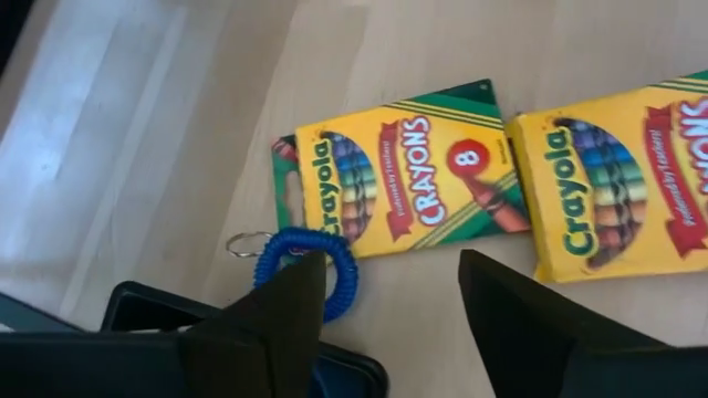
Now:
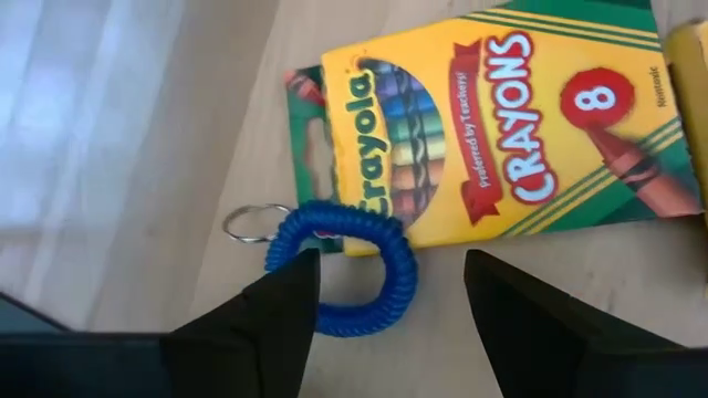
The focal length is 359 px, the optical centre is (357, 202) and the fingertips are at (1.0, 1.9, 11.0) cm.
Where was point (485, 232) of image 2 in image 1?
[401, 246]
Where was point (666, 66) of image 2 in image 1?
[506, 139]
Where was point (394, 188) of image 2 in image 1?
[343, 218]
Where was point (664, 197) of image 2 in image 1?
[508, 219]
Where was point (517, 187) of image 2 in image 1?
[421, 215]
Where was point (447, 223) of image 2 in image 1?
[377, 240]
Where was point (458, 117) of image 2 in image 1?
[384, 170]
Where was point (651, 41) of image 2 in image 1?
[497, 124]
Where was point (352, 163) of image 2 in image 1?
[315, 201]
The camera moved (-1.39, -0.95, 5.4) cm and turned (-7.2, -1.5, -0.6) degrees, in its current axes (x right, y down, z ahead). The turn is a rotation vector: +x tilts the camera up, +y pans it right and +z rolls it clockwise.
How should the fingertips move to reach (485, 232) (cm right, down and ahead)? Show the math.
Same point in image 1: (401, 246)
Lens distortion: small
Without the rotation = (401, 246) rotated by (7.2, 1.5, 0.6) degrees = (410, 201)
Disparity in x = 410 − 485 = -75 px
Pixels from centre = 410 − 357 = 53 px
Depth = (focal length × move right − pixels from centre × move ahead) ÷ disparity = (359 × (-1.39) − 53 × 5.4) ÷ (-75) = (-499.01 − 286.2) ÷ (-75) = -785.21 ÷ (-75) = 10.5 cm
Right of the camera = (x − centre x) × depth ÷ focal length = (485 − 357) × 10.5 ÷ 359 = 3.7 cm
Down from the camera = (y − centre y) × depth ÷ focal length = (232 − 202) × 10.5 ÷ 359 = 0.9 cm
Offset = (right, down, depth) − fingertips = (3.7, 0.9, 10.5) − (1.0, 1.9, 11.0) = (2.7, -1.0, -0.5) cm
If I closed now, would that point be between the fingertips? maybe
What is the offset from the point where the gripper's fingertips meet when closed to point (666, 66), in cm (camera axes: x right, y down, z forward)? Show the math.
Same point in image 1: (506, 139)
Lens distortion: small
Without the rotation = (506, 139) rotated by (7.2, 1.5, 0.6) degrees = (523, 92)
Disparity in x = 523 − 666 = -143 px
Pixels from centre = 523 − 357 = 166 px
Depth = (focal length × move right − pixels from centre × move ahead) ÷ disparity = (359 × (-1.39) − 166 × 5.4) ÷ (-143) = (-499.01 − 896.4) ÷ (-143) = -1395.41 ÷ (-143) = 9.8 cm
Right of the camera = (x − centre x) × depth ÷ focal length = (666 − 357) × 9.8 ÷ 359 = 8.4 cm
Down from the camera = (y − centre y) × depth ÷ focal length = (66 − 202) × 9.8 ÷ 359 = -3.7 cm
Offset = (right, down, depth) − fingertips = (8.4, -3.7, 9.8) − (1.0, 1.9, 11.0) = (7.4, -5.6, -1.2) cm
If I closed now, would that point be between the fingertips? no
